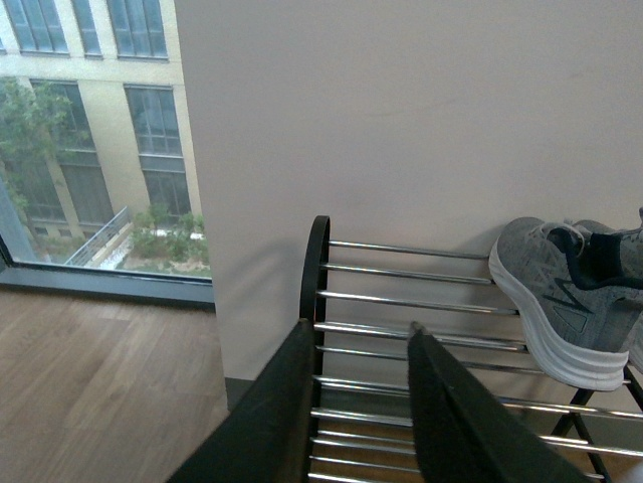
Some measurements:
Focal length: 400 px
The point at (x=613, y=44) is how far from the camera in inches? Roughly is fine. 16 inches
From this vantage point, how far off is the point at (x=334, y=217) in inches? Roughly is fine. 22 inches
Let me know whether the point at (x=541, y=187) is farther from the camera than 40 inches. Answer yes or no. no
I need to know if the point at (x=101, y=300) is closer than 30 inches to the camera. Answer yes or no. no
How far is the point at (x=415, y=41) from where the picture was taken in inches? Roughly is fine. 17 inches
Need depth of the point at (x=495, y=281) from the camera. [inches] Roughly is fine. 19 inches
